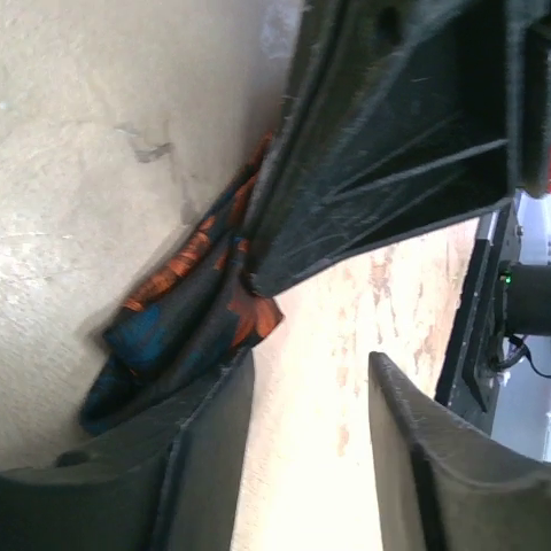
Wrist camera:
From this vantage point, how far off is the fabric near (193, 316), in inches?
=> I'd estimate 5.1 in.
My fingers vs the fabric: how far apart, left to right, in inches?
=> Best guess: 1.2 in to the left.
